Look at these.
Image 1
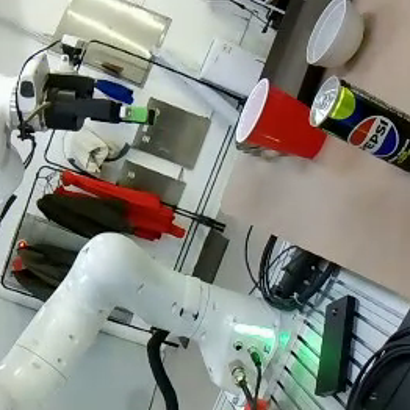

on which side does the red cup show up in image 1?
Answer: right
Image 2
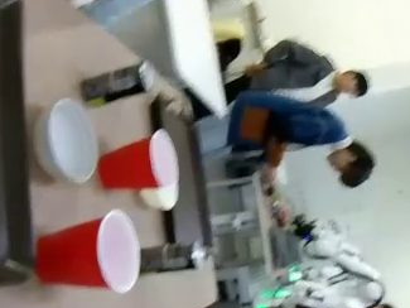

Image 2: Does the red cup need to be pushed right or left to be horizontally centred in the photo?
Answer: right
